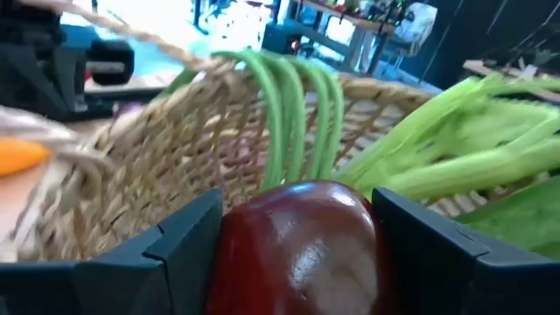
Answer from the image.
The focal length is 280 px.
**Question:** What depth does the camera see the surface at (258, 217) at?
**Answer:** 3.4 in

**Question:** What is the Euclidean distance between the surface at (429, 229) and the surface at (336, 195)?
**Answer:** 1.1 in

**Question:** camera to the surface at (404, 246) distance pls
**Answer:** 3.3 in

